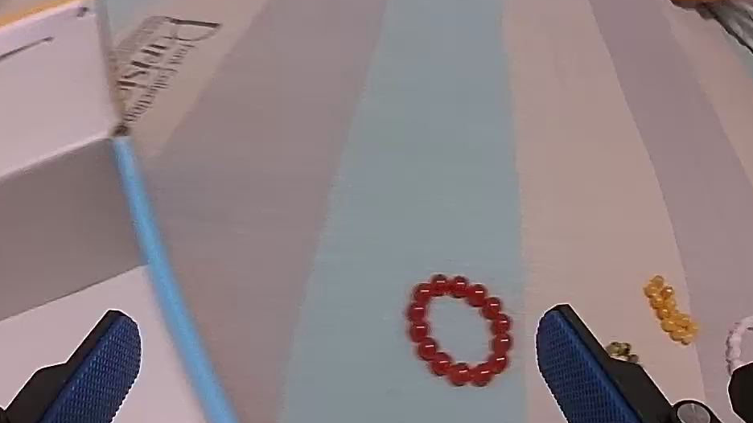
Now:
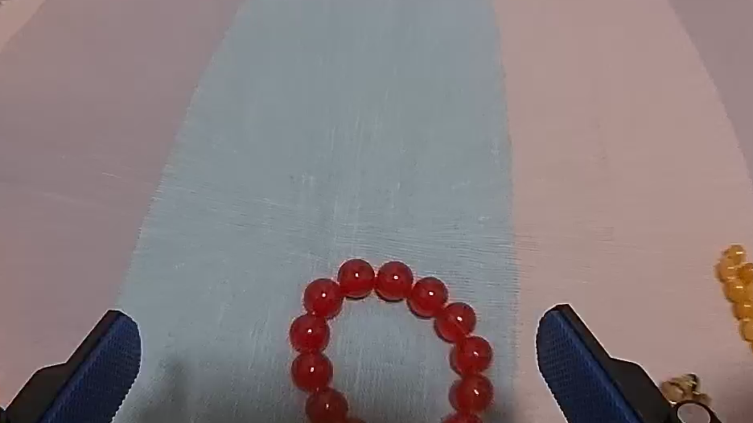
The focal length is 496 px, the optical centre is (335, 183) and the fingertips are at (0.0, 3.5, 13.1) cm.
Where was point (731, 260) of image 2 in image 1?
[655, 284]
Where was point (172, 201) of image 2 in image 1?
[331, 240]
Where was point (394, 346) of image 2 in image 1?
[460, 320]
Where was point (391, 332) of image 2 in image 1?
[457, 315]
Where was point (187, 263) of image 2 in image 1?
[343, 275]
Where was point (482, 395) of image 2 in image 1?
[506, 343]
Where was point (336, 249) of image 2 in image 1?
[426, 267]
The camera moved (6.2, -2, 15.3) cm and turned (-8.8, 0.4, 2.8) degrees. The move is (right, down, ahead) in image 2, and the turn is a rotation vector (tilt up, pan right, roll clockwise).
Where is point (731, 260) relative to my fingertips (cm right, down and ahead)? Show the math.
In image 1: (655, 284)
Lens distortion: too large to triangulate
Depth by eye ≈ 17.0 cm
Right of the camera ≈ 18.0 cm
Down from the camera ≈ 3.5 cm
Offset = (right, down, depth) - fingertips = (18.0, 3.5, 17.0) - (0.0, 3.5, 13.1) = (18.0, 0.0, 3.9) cm
Between the fingers? no
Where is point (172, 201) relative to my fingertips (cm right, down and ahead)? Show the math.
In image 1: (331, 240)
Lens distortion: small
Corrected for the turn = (331, 240) rotated by (8.8, -0.4, -2.8) degrees = (328, 164)
Shift in x = 328 - 172 = 156 px
Pixels from centre = 328 - 335 = -7 px
Depth = (focal length × move right - pixels from centre × move ahead) / shift = (496 × 6.2 - (-7) × 15.3) / 156 = (3075.2 - (-107.1)) / 156 = 3182.3 / 156 = 20.4 cm
Right of the camera ≈ -7.0 cm
Down from the camera ≈ 0.8 cm
Offset = (right, down, depth) - fingertips = (-7.0, 0.8, 20.4) - (0.0, 3.5, 13.1) = (-7.0, -2.7, 7.3) cm
Between the fingers? no
